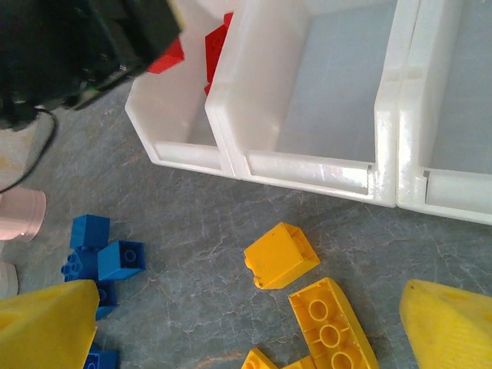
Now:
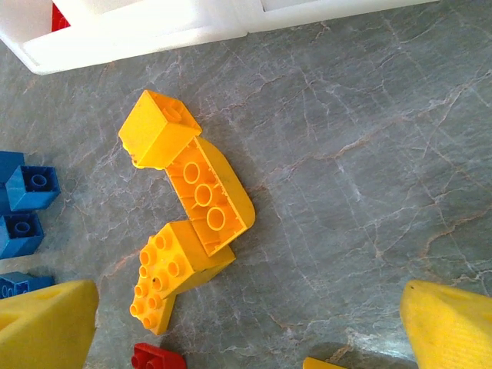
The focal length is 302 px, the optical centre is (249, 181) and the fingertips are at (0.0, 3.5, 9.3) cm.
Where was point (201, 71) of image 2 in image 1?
[325, 207]
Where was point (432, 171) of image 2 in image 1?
out of view
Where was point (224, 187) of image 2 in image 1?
[356, 337]
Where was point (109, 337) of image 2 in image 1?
out of view
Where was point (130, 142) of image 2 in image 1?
[257, 264]
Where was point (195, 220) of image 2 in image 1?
[318, 357]
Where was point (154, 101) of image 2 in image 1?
[289, 234]
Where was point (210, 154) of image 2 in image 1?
[339, 297]
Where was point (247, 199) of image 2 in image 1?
[369, 346]
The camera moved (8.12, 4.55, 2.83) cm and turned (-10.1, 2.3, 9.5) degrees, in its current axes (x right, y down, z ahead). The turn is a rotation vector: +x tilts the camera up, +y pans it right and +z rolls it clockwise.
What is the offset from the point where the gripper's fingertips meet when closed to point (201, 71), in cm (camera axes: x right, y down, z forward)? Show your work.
In image 1: (325, 207)
Lens distortion: small
Without the rotation = (325, 207) rotated by (10.1, -2.3, -9.5) degrees = (311, 142)
Parallax in x = 311 - 201 = 110 px
Pixels from centre = 311 - 249 = 62 px
Depth = (focal length * move right - pixels from centre * move ahead) / parallax = (302 * 8.12 - 62 * 2.83) / 110 = (2452.24 - 175.46) / 110 = 2276.78 / 110 = 20.7 cm
Right of the camera: about -3.3 cm
Down from the camera: about -7.7 cm
From the fingertips = (right, down, depth) - fingertips = (-3.3, -7.7, 20.7) - (0.0, 3.5, 9.3) = (-3.3, -11.2, 11.4) cm
Would closing now pinch that exact spot? no
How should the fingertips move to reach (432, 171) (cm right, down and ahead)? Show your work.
In image 1: out of view, so can't triangulate
Depth by eye: about 13.0 cm
Right of the camera = (x - centre x) * depth / focal length = (432 - 249) * 13.0 / 302 = 7.9 cm
Down from the camera = (y - centre y) * depth / focal length = (171 - 181) * 13.0 / 302 = -0.4 cm
From the fingertips = (right, down, depth) - fingertips = (7.9, -0.4, 13.0) - (0.0, 3.5, 9.3) = (7.9, -3.9, 3.7) cm
Would closing now pinch that exact spot? no
